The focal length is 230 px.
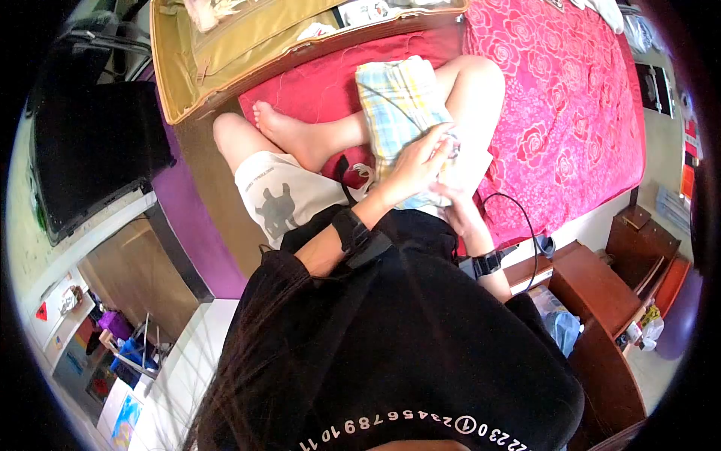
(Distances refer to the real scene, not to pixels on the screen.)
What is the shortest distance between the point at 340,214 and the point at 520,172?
0.438 m

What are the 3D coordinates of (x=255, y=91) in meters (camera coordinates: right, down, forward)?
(-0.247, -0.304, 0.455)

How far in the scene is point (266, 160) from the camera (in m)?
0.443

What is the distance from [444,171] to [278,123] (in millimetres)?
352

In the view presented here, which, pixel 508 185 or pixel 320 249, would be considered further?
pixel 508 185

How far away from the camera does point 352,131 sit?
46.2 cm

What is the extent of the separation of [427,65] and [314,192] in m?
0.336

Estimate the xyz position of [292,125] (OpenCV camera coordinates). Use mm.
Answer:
(-139, -197, 451)

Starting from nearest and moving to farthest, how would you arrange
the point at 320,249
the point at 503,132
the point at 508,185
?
the point at 320,249
the point at 503,132
the point at 508,185

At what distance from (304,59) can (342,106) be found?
15.2cm

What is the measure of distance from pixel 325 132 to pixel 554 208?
61.2 cm

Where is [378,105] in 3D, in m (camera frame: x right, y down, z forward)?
(0.035, -0.183, 0.345)

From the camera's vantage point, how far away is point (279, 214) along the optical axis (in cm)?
45.1

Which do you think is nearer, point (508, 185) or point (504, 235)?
point (508, 185)

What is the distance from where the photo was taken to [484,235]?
0.351 metres

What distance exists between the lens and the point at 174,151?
0.868 meters

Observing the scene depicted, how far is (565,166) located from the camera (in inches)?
15.99

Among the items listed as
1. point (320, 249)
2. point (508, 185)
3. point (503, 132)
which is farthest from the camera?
point (508, 185)

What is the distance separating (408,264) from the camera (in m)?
0.315

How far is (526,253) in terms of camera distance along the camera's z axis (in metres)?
1.064

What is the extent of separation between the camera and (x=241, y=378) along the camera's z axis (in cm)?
18.9

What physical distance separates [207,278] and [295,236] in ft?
3.778

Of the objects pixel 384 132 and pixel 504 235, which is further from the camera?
pixel 504 235
